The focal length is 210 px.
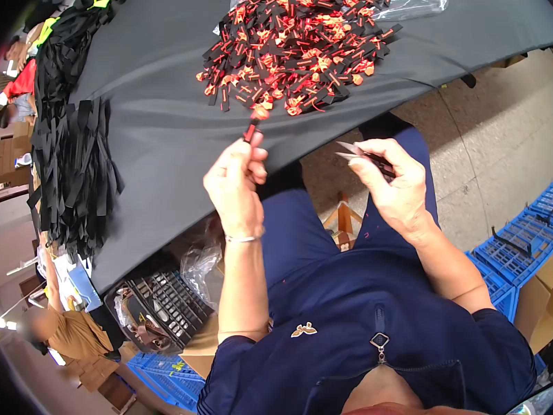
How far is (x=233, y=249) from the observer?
0.861ft

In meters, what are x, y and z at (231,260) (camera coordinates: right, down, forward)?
(-0.060, 0.070, 0.272)

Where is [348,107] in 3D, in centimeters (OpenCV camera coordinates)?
(9.9, -14.1, 26.4)

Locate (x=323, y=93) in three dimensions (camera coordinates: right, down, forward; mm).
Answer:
(60, -151, 247)

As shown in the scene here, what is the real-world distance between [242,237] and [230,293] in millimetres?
101

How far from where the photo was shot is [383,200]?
21.4 centimetres

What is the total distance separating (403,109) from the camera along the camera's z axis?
32.82 inches

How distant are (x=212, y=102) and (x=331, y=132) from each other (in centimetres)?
20.0

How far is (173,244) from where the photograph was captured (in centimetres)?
87.9

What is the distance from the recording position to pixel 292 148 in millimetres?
295

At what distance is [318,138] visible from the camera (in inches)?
11.20

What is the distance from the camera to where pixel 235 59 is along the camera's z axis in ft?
0.84

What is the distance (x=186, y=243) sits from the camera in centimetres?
88.7

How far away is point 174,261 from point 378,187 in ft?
2.88

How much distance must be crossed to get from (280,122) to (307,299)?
29.5cm

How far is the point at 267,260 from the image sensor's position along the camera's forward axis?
1.363ft

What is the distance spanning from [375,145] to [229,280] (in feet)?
0.85

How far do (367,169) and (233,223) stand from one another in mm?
162
